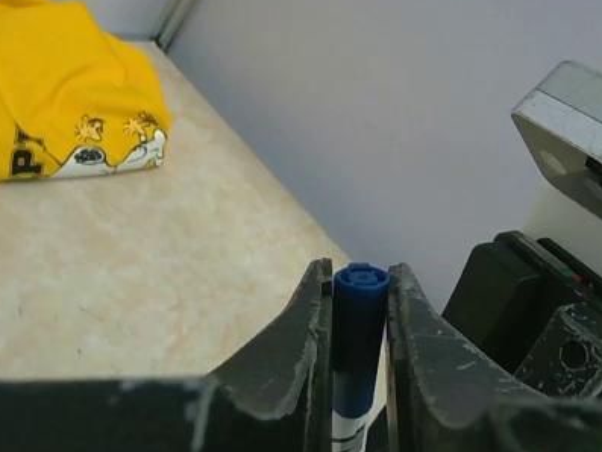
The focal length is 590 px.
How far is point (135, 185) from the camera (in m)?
0.662
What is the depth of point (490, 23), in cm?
72.7
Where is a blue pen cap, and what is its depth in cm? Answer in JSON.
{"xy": [361, 285], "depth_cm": 12.9}
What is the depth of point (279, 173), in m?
0.910
